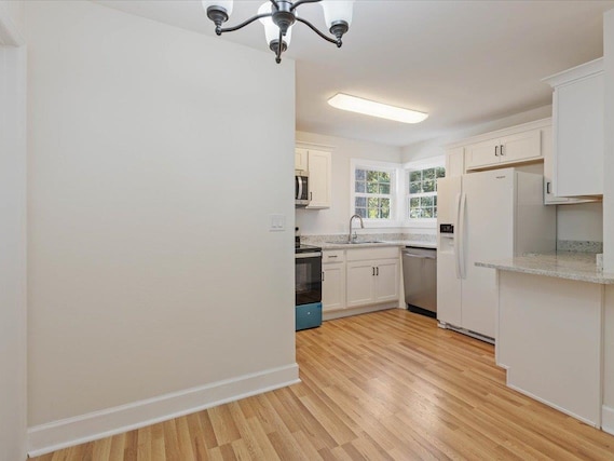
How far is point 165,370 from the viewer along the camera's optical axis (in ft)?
6.69

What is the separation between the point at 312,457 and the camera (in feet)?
5.41

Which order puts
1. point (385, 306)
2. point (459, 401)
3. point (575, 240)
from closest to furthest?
point (459, 401)
point (575, 240)
point (385, 306)

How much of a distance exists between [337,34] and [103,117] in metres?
1.41

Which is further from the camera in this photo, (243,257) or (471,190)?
(471,190)

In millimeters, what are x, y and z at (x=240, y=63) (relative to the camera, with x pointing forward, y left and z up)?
(2246, 458, 1152)

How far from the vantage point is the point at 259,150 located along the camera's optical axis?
2309mm

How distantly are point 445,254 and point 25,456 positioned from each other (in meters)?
3.69

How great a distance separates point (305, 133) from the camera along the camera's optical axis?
4.41m

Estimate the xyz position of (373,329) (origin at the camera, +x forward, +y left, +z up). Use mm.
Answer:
(3595, -750, -1108)

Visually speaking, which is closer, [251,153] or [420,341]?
[251,153]

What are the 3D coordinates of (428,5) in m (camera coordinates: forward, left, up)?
(1.80, -0.69, 1.26)

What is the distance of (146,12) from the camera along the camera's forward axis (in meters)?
1.91

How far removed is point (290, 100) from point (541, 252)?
274 centimetres

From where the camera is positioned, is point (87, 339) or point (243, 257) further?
point (243, 257)

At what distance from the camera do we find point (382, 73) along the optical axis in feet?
8.68

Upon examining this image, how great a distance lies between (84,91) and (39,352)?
142 centimetres

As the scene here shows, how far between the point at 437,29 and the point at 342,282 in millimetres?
2782

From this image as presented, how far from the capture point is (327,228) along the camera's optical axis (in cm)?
455

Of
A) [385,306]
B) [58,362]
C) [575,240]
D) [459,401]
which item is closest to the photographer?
[58,362]

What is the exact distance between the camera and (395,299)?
4.43m

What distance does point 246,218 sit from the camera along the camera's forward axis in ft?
7.46

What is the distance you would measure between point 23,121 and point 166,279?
3.52 feet
